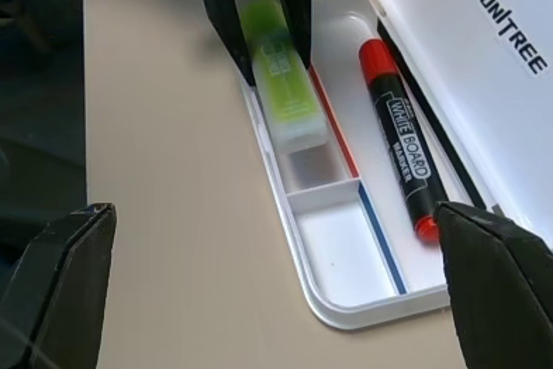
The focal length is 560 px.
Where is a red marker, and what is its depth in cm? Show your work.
Pixel: (400, 141)
Opposite edges: (388, 148), (423, 136)
Apparent size = √((423 - 388)² + (148 - 136)²) = 37 px
True size ≈ 1.7 cm
Depth = focal length · true size / apparent size = 560 · 1.7 / 37 = 25.7 cm
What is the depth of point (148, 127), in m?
0.30
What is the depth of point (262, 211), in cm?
26.6
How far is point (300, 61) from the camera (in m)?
0.28
